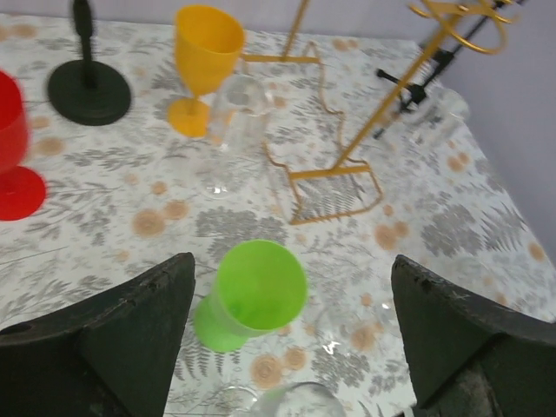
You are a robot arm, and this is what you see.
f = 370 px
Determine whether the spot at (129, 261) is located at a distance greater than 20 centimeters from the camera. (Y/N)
Y
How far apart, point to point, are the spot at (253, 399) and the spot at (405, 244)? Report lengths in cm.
approximately 35 centimeters
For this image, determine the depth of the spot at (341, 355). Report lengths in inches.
approximately 19 inches
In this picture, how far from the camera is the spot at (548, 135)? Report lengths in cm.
approximately 76 centimeters
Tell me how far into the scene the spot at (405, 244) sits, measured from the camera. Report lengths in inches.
approximately 24 inches
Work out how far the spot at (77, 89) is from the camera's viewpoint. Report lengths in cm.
approximately 52 centimeters
